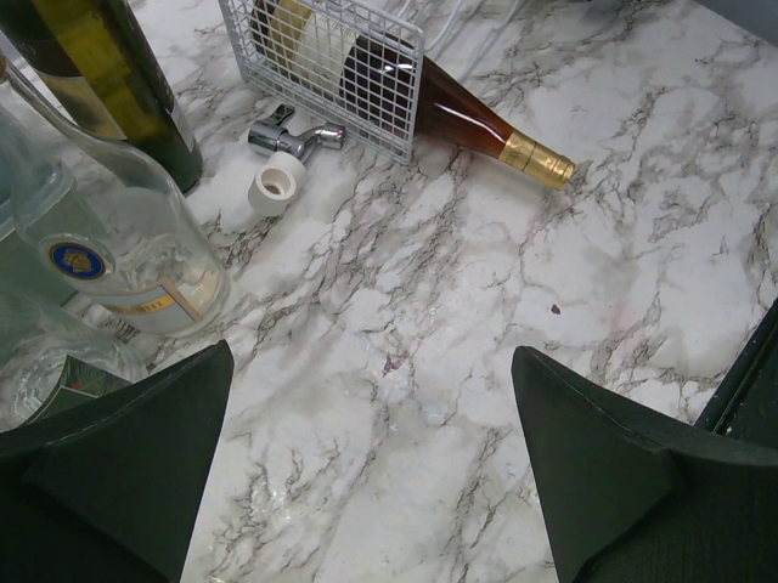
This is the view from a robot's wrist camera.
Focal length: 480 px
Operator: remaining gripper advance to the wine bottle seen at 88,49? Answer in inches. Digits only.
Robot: 9.0
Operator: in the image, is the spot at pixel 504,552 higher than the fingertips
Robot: no
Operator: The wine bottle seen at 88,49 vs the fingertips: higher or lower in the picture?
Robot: higher
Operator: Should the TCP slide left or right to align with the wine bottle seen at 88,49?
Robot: left
